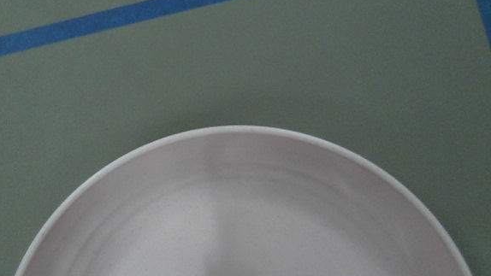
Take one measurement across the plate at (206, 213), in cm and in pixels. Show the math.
Real size ≈ 17.8 cm
Opposite edges: (31, 245), (454, 245)
Apparent size = 454 − 31 = 423 px
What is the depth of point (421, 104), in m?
0.19
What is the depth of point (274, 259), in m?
0.19
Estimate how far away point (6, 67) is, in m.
0.20
